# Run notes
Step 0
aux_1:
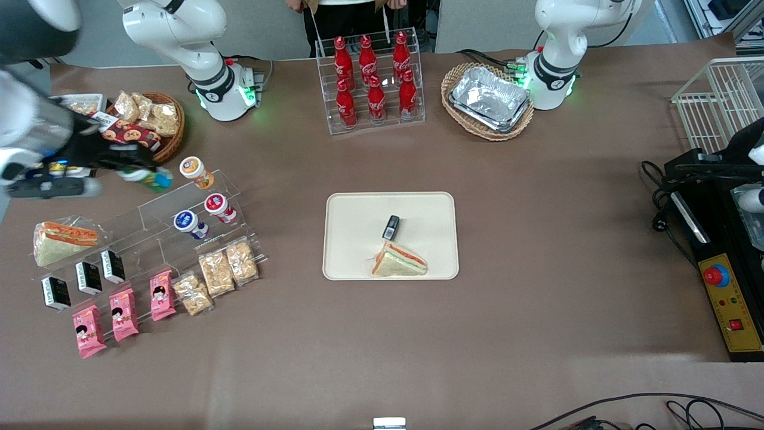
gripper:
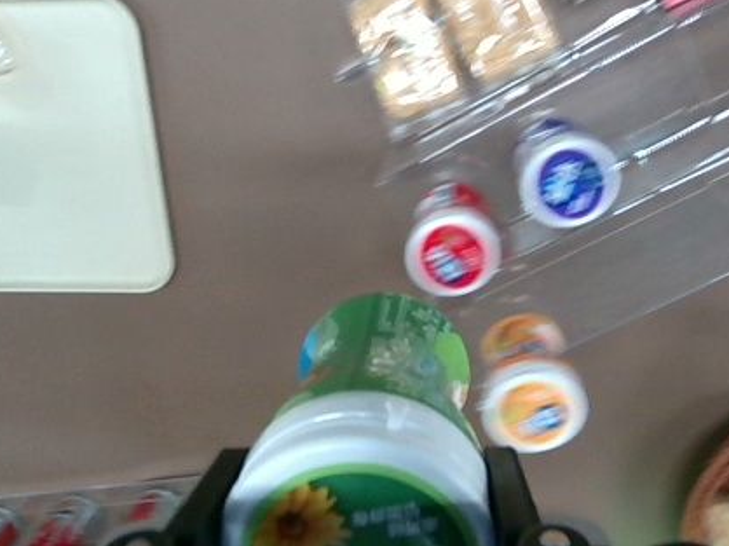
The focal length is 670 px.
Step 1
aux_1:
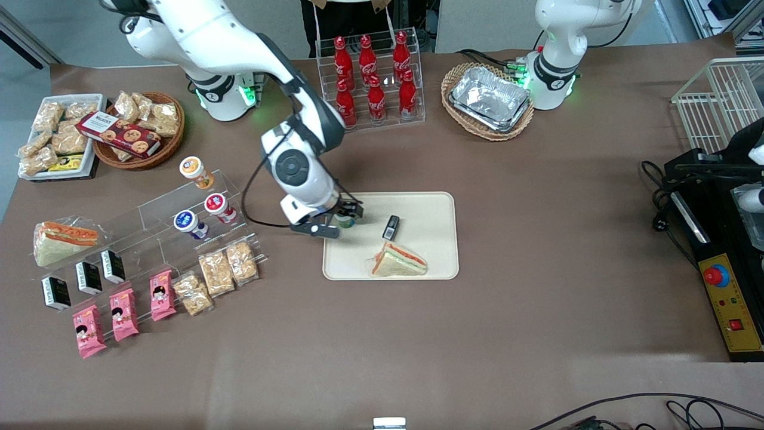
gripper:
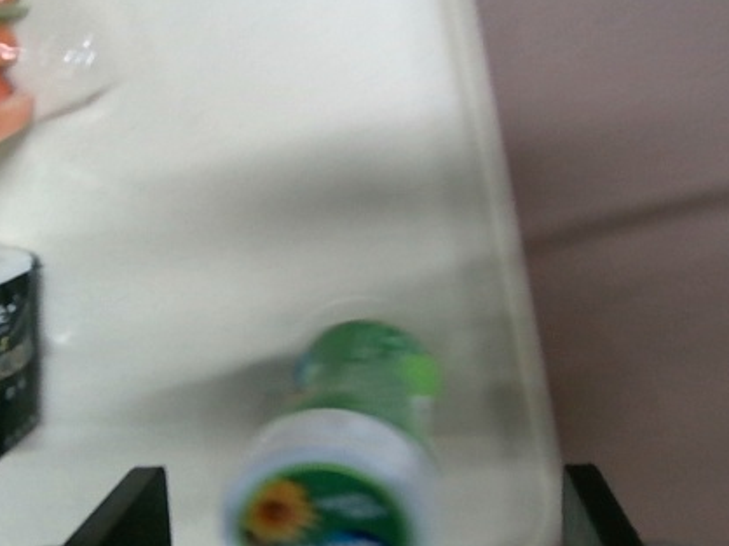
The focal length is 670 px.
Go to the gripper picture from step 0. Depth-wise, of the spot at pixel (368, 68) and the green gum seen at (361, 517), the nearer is the green gum seen at (361, 517).
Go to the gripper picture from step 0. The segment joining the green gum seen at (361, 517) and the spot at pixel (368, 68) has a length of 47.5 cm.
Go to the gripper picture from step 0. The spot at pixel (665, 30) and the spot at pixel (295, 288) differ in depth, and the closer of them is the spot at pixel (665, 30).
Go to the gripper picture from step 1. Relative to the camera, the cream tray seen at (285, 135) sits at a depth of 22.4 cm.
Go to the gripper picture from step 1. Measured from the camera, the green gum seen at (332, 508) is 16.8 cm away.
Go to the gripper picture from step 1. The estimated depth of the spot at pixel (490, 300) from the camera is 23.2 cm.
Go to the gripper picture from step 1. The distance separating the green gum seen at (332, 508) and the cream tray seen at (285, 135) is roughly 11.9 cm.
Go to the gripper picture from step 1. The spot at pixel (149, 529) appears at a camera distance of 13.7 cm.
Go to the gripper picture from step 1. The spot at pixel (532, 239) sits 22.6 cm from the camera.
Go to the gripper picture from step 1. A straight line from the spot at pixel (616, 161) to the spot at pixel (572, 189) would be 1.7 cm long.
